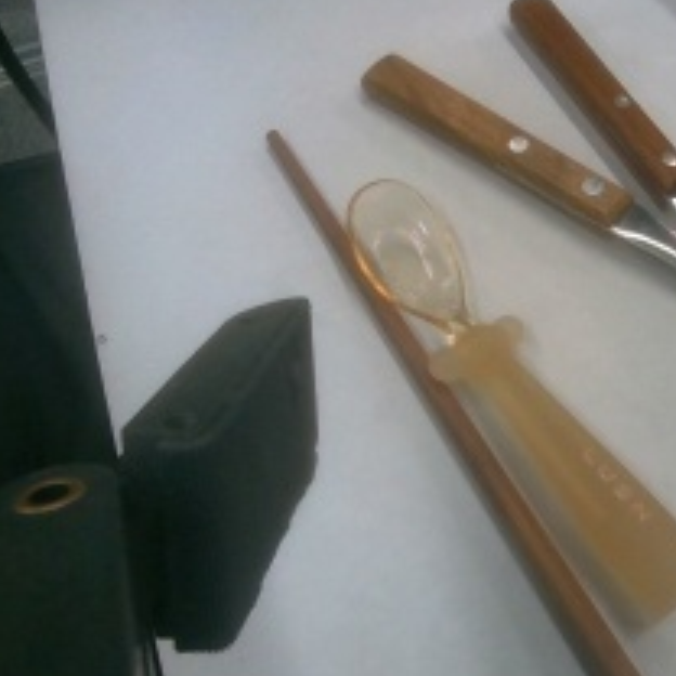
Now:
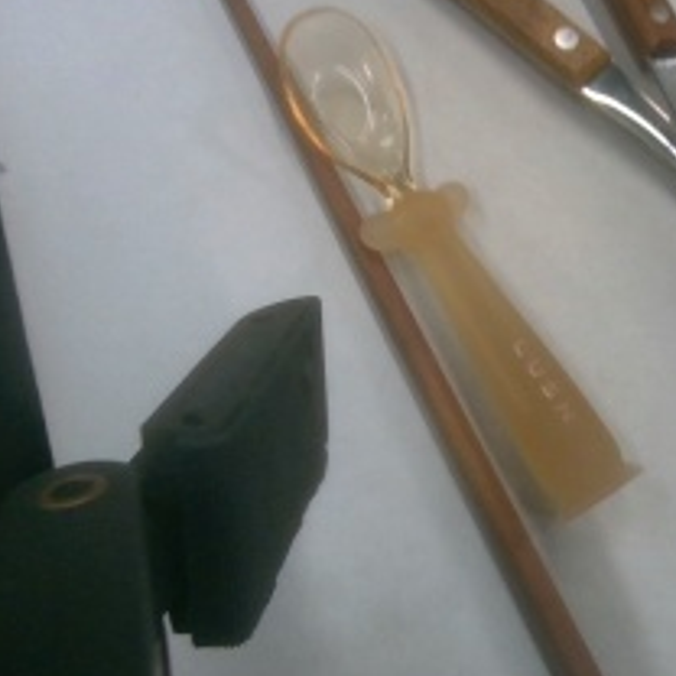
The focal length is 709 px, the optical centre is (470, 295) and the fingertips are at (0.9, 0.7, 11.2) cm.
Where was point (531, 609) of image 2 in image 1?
out of view
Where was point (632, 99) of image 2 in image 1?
[656, 231]
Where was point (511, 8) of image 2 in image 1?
[541, 166]
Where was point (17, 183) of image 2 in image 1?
[117, 350]
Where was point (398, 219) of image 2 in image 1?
[461, 351]
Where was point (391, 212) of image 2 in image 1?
[454, 346]
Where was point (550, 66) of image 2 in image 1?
[581, 211]
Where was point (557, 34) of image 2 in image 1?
[584, 184]
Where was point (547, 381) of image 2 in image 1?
[619, 485]
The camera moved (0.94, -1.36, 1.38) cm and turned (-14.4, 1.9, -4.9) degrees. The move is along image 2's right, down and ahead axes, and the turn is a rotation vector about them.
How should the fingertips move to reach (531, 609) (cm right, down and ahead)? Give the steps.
In image 1: out of view, so can't triangulate
Estimated depth ≈ 14.7 cm
Right of the camera = (x - centre x) · depth / focal length = (531 - 470) · 14.7 / 709 = 1.3 cm
Down from the camera = (y - centre y) · depth / focal length = (609 - 295) · 14.7 / 709 = 6.5 cm
Offset = (right, down, depth) - fingertips = (1.3, 6.5, 14.7) - (0.9, 0.7, 11.2) = (0.4, 5.8, 3.5) cm
Is that point where the fingertips would close? no
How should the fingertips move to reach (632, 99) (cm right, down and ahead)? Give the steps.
In image 1: (656, 231)
Lens distortion: small
With the camera's turn undone = (656, 231) rotated by (14.4, -1.9, 4.9) degrees = (653, 61)
Disparity in y = 61 - 99 = -38 px
Pixels from centre = 61 - 295 = -234 px
Depth = (focal length · move down - pixels from centre · move ahead) / disparity = (709 · (-1.36) - (-234) · 1.38) / (-38) = (-964.24 - (-322.92)) / (-38) = -641.32 / (-38) = 16.9 cm
Right of the camera = (x - centre x) · depth / focal length = (632 - 470) · 16.9 / 709 = 3.9 cm
Down from the camera = (y - centre y) · depth / focal length = (99 - 295) · 16.9 / 709 = -4.7 cm
Offset = (right, down, depth) - fingertips = (3.9, -4.7, 16.9) - (0.9, 0.7, 11.2) = (3.0, -5.4, 5.7) cm
Is that point where the fingertips would close? no
